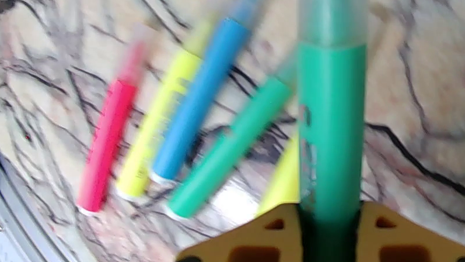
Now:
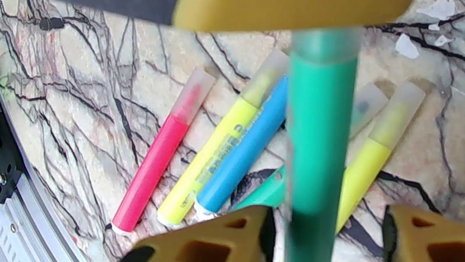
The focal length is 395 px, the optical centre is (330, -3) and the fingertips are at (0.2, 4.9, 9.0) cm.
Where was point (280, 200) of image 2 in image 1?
[235, 158]
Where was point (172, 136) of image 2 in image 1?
[122, 101]
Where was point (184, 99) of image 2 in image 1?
[128, 58]
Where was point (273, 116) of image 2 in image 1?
[217, 64]
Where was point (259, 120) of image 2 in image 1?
[202, 71]
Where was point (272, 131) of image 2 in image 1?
[218, 81]
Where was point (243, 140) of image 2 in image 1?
[189, 95]
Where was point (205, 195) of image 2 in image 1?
[159, 161]
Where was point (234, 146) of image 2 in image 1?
[182, 103]
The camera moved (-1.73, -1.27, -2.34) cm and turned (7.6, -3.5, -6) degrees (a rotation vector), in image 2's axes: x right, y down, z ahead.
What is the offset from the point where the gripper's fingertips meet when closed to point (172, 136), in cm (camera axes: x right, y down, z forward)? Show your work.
Match in image 1: (122, 101)
Lens distortion: too large to triangulate
Depth by eye ≈ 21.7 cm
Right of the camera ≈ -9.7 cm
Down from the camera ≈ 8.5 cm
From the fingertips = (right, down, depth) − fingertips = (-9.7, 8.5, 21.7) − (0.2, 4.9, 9.0) = (-9.9, 3.6, 12.7) cm
Between the fingers? no
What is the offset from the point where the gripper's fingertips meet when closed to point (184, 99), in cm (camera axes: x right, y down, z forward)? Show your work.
Match in image 1: (128, 58)
Lens distortion: too large to triangulate
Depth by eye ≈ 22.5 cm
Right of the camera ≈ -9.0 cm
Down from the camera ≈ 6.2 cm
From the fingertips = (right, down, depth) − fingertips = (-9.0, 6.2, 22.5) − (0.2, 4.9, 9.0) = (-9.2, 1.3, 13.5) cm
Between the fingers? no
